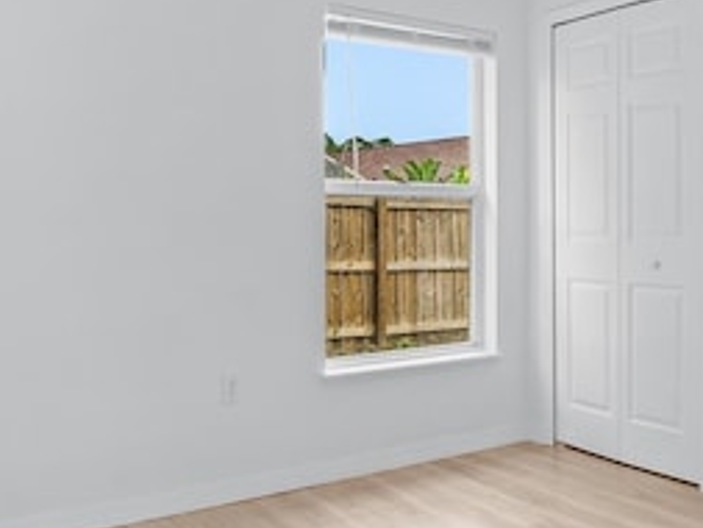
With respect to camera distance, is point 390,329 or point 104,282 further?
point 390,329

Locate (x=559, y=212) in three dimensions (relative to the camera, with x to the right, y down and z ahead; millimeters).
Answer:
(1072, -263, 4400)

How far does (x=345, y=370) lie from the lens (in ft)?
13.3

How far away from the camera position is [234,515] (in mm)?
3608

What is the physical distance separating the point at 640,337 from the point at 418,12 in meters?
1.86

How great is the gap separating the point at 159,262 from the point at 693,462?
2389 mm

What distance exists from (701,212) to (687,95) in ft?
1.72

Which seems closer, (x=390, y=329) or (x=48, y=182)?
(x=48, y=182)

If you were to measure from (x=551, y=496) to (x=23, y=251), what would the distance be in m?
2.25

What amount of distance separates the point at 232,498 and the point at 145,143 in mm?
1474

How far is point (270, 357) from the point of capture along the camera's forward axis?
3859 mm

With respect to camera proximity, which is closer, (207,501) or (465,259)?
(207,501)

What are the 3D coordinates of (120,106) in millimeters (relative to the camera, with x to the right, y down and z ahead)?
(-857, -604, 3492)

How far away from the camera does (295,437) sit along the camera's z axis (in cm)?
393

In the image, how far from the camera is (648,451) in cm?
395

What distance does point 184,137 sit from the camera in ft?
11.9

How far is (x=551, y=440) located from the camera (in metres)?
4.49

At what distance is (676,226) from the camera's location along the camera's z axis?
3.76 m

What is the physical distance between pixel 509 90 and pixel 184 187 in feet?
5.85

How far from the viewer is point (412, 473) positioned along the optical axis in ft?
13.3

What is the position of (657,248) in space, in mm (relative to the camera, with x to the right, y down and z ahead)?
(1394, -68, 3859)
